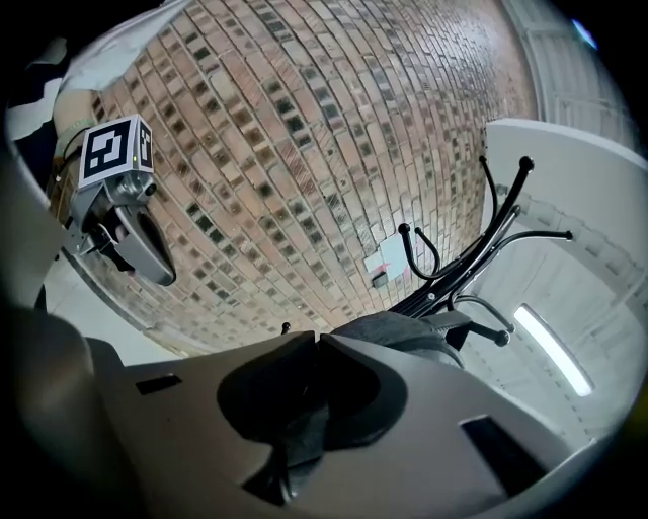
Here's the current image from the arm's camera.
the surface at column 373, row 132-the surface at column 395, row 327 closer to camera = The surface at column 395, row 327
point-to-point distance the surface at column 232, row 190–the surface at column 240, row 216 = 90mm
the surface at column 331, row 315 observed depth = 859mm
depth to the surface at column 240, row 216 = 468mm
